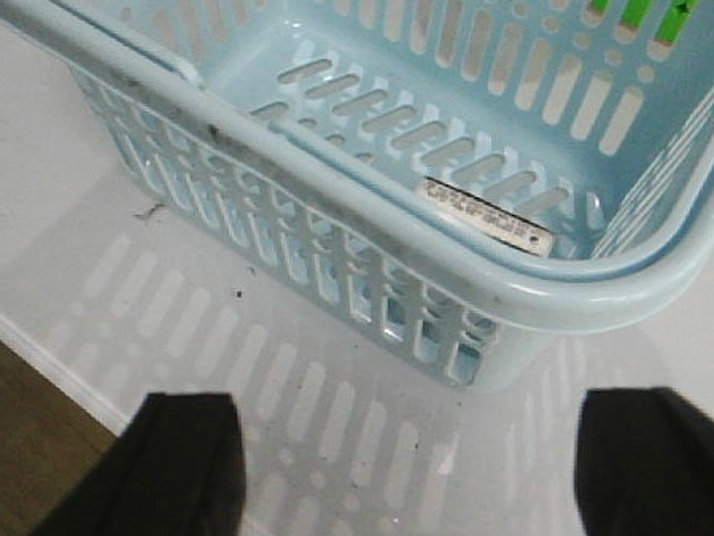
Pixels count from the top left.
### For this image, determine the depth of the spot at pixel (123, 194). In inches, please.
Maybe 18.2 inches.

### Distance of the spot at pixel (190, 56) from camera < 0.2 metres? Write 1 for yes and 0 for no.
0

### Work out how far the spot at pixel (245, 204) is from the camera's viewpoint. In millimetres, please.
It's roughly 358 millimetres from the lens.

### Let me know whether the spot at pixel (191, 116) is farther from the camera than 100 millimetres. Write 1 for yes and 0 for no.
1

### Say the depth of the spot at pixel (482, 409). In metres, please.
0.408 metres from the camera.

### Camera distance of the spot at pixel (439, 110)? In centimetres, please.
It's 48.8 centimetres away.

